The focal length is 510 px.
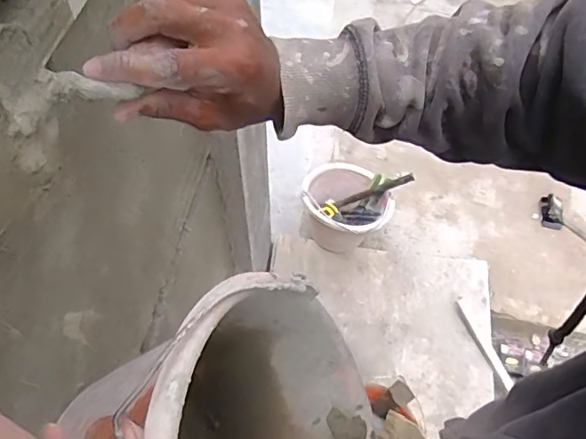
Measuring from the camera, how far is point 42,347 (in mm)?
408

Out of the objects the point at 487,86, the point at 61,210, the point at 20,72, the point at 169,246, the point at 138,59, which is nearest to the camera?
the point at 20,72

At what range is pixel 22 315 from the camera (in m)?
0.376

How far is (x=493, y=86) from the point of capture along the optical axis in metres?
0.345

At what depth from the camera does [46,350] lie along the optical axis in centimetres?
41.5

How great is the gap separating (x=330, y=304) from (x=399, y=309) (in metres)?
0.185

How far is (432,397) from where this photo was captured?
1.236 metres

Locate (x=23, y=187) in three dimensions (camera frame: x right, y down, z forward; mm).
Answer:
(-146, -18, 281)

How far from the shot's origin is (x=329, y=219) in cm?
127.6

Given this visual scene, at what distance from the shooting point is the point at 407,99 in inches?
14.40

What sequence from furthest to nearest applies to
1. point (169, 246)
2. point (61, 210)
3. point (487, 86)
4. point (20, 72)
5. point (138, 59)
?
point (169, 246) > point (61, 210) > point (487, 86) > point (138, 59) > point (20, 72)

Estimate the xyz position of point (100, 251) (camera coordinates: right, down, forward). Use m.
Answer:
(-0.185, 0.031, 0.495)

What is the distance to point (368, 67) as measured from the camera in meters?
0.351

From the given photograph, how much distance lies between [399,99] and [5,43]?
9.64 inches

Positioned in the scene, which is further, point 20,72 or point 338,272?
point 338,272

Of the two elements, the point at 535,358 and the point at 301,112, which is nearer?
the point at 301,112

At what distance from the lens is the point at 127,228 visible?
56.8 centimetres

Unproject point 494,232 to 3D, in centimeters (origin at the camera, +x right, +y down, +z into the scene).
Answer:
(59.5, 3.8, 150.2)

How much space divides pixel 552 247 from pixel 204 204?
1103mm

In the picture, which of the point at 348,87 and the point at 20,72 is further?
the point at 348,87

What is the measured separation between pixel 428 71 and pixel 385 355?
1033 millimetres

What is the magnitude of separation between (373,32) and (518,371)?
1.217 m

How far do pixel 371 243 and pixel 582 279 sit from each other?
60.4 centimetres
